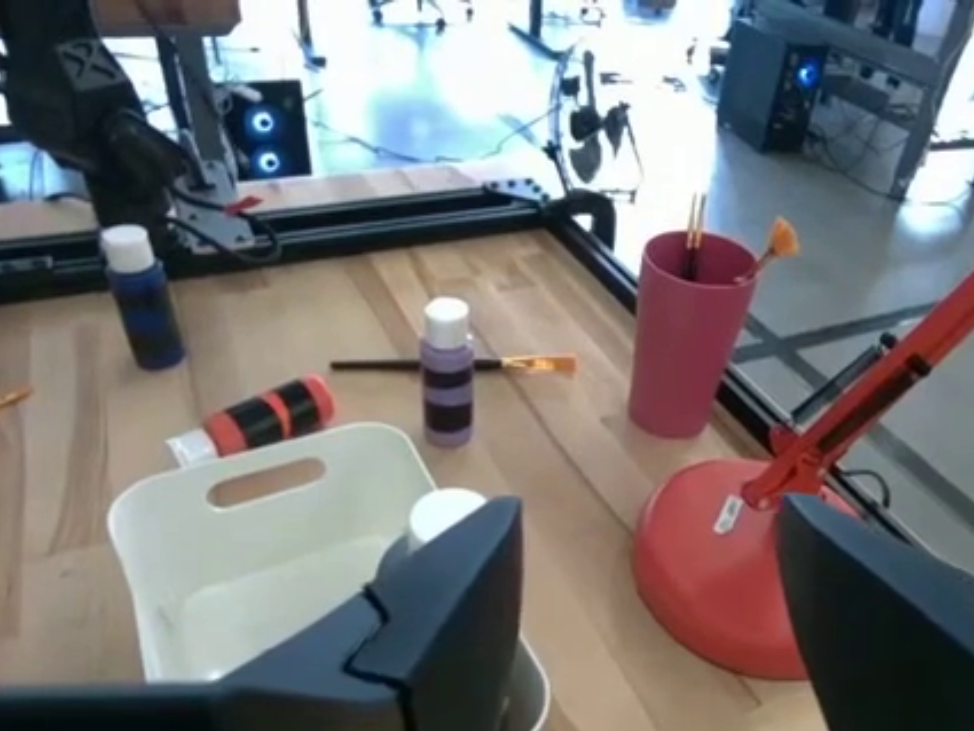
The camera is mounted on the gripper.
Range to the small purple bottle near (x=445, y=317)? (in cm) 44.7 centimetres.
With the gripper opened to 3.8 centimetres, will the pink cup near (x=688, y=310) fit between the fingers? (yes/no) No.
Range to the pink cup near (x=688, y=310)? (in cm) 46.9 centimetres.
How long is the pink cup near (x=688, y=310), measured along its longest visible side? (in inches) 5.5 inches.
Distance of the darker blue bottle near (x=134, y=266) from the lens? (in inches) 19.1 inches.
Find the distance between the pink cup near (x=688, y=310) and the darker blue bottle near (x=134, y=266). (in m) 0.362 metres.
